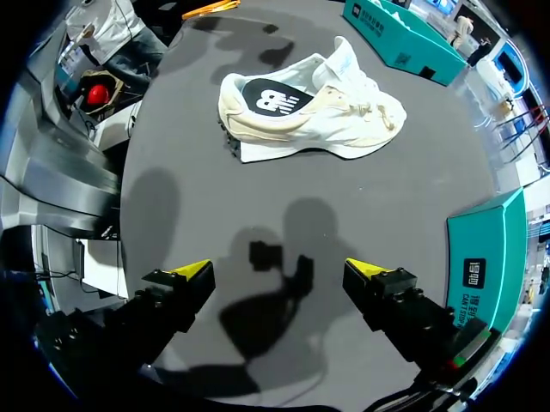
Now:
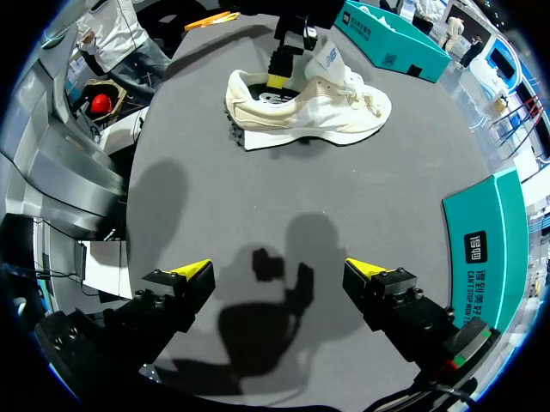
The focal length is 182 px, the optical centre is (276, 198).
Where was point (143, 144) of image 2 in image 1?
[133, 151]
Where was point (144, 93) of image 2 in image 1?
[142, 83]
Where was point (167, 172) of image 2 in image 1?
[159, 184]
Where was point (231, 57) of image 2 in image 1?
[230, 49]
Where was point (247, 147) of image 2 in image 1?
[243, 159]
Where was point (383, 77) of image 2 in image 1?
[394, 78]
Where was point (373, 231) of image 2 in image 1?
[374, 254]
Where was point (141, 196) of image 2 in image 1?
[133, 208]
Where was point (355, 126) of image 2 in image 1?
[365, 140]
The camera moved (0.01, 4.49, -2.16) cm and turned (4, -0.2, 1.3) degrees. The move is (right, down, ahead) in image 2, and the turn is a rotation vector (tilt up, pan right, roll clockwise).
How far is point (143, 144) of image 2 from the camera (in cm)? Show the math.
Match in image 1: (133, 151)
Lens distortion: too large to triangulate
Depth ≈ 30.4 cm
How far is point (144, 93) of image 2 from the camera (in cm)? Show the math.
Match in image 1: (142, 83)
Lens distortion: too large to triangulate
Depth ≈ 86.7 cm
